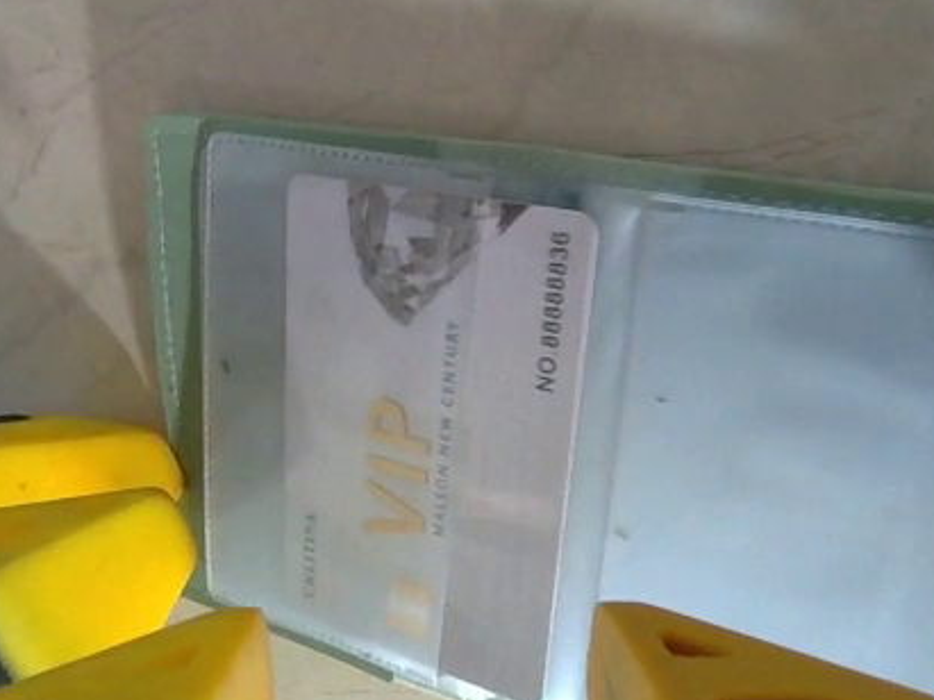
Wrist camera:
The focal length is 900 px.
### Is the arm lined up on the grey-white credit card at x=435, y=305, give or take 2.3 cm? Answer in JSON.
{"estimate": true}

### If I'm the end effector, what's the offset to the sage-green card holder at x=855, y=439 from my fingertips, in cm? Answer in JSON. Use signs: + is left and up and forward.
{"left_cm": -5.9, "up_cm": 0.4, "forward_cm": 3.4}

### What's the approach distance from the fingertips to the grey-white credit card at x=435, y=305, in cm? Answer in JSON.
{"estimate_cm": 6.2}

